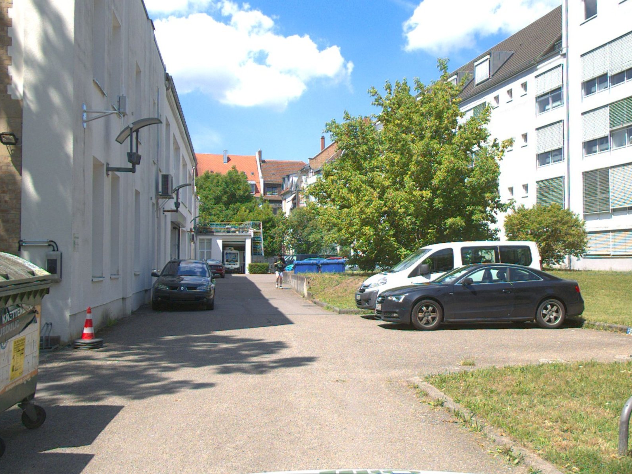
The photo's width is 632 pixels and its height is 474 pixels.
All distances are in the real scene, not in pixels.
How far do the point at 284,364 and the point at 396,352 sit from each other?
6.61 ft

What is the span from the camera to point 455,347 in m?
10.5

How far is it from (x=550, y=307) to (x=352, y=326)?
4.34 metres

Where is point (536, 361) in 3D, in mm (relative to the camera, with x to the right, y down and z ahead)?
(3110, 1674, 8924)

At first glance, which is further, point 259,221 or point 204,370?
point 259,221

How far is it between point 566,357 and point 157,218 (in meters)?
17.0

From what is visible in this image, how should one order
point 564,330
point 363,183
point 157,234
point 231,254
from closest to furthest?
point 564,330 < point 157,234 < point 363,183 < point 231,254

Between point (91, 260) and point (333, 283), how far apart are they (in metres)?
14.0

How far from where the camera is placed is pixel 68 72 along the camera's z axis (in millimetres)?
10713

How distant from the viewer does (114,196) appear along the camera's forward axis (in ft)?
50.0

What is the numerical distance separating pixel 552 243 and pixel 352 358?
23267 millimetres

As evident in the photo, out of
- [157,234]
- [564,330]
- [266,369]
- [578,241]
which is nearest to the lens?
[266,369]

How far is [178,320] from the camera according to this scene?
16.0 meters

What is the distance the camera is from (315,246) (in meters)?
74.0

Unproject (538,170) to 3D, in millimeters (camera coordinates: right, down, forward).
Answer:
(13592, -3900, 38464)

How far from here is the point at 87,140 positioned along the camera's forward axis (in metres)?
11.6

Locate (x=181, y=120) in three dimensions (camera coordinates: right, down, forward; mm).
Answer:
(-6995, -5784, 33311)

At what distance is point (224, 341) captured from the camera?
38.0 ft

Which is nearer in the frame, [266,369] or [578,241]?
[266,369]

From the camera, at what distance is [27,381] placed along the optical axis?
5209 millimetres

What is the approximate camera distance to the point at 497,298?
1332 centimetres

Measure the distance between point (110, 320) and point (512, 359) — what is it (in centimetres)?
879

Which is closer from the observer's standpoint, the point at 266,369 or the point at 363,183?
the point at 266,369
